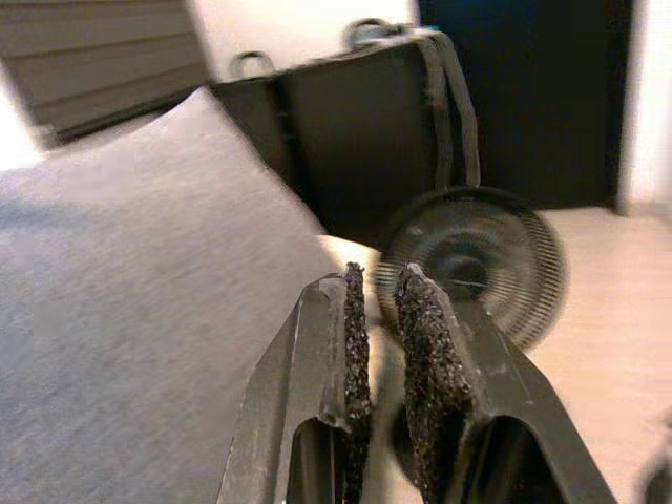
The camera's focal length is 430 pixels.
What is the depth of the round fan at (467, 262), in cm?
73.7
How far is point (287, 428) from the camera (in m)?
0.062
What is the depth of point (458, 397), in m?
0.065
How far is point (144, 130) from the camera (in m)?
0.324
